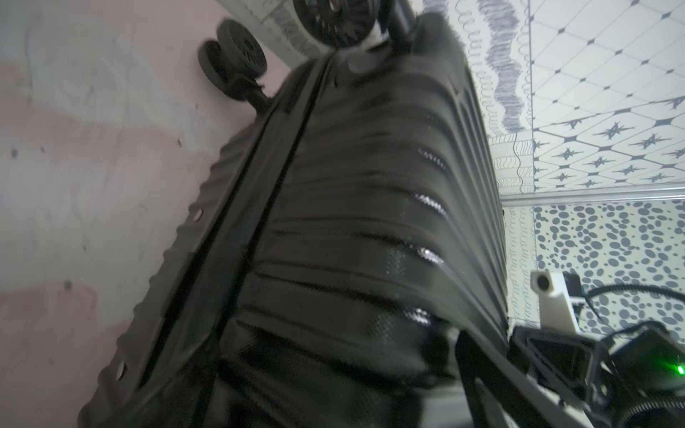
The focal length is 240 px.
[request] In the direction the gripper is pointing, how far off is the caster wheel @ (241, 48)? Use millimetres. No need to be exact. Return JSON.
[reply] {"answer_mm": 205}
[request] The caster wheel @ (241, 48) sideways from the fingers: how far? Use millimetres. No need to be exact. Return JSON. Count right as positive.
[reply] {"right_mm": -93}
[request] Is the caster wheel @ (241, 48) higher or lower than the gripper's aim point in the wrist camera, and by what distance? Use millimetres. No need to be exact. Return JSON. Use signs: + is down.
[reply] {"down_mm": -113}
